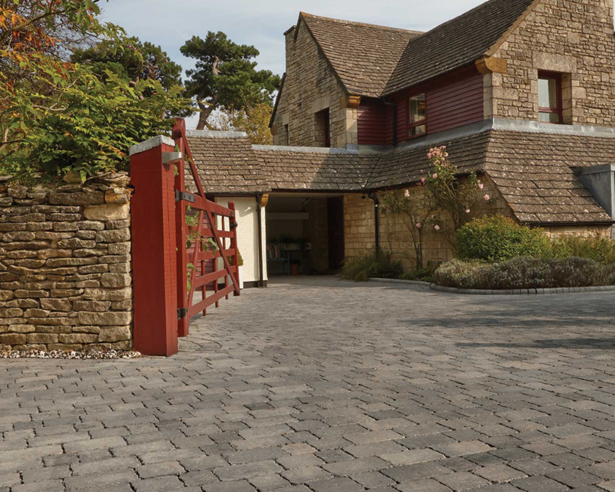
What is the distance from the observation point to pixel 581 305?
10.7m

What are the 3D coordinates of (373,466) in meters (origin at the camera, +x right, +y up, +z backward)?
(0.35, -1.18, -3.49)

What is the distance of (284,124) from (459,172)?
11.5m

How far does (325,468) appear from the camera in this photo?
3.49 m

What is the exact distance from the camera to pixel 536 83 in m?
18.4

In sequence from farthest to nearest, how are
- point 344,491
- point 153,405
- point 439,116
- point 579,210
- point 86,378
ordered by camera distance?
point 439,116
point 579,210
point 86,378
point 153,405
point 344,491

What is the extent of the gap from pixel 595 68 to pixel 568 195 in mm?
5141

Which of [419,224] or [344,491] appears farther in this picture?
[419,224]

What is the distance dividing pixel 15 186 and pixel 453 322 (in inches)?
231

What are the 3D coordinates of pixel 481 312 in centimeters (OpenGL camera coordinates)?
(275, -105, -1023)

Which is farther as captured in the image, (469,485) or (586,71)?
(586,71)

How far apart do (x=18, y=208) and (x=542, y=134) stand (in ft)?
48.8

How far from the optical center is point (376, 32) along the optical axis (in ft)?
83.5

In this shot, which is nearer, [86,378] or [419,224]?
[86,378]

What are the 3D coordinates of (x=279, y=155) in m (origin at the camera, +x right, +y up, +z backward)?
(-0.86, 2.84, -20.41)

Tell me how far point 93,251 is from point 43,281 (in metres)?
0.64

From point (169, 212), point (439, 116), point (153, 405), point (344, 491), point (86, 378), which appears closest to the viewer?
point (344, 491)

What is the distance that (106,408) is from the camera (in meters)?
4.90

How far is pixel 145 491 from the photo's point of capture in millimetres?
3244

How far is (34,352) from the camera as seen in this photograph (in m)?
7.19

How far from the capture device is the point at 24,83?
13.5 meters

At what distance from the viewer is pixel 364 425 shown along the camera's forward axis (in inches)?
168

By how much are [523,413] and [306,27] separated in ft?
72.0
